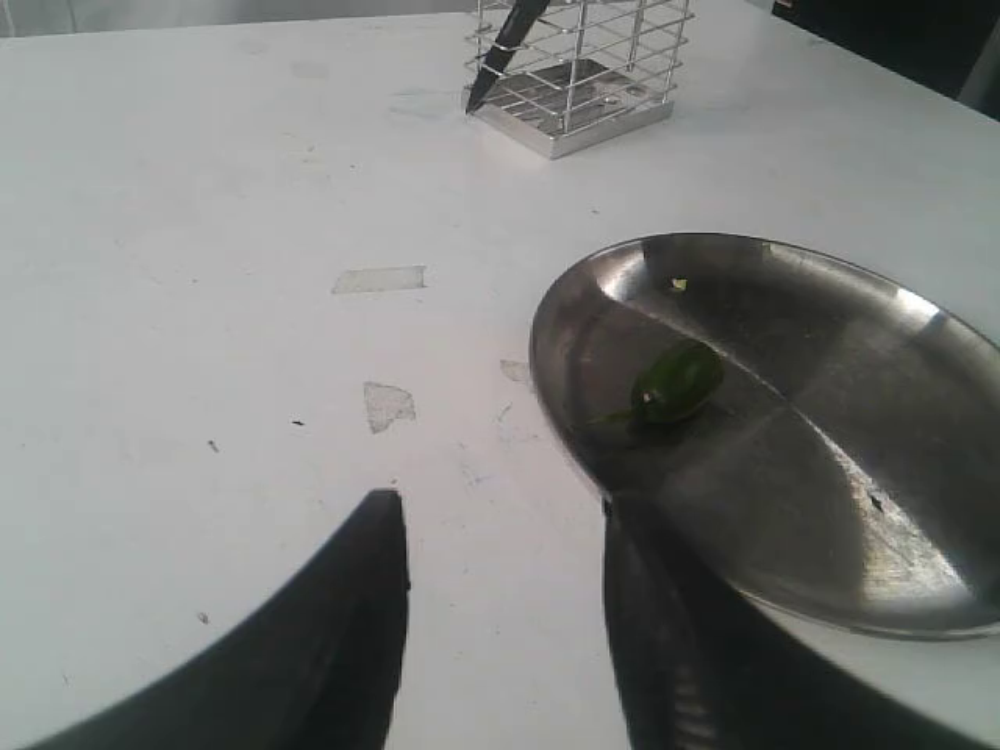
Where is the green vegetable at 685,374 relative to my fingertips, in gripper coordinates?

right by 8.3 cm, down by 6.4 cm and forward by 21.9 cm

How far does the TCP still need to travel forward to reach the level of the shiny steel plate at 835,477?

19.6 cm

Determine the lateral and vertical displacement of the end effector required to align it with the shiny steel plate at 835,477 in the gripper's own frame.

right by 14.5 cm and down by 10.3 cm

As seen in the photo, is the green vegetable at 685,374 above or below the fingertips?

above

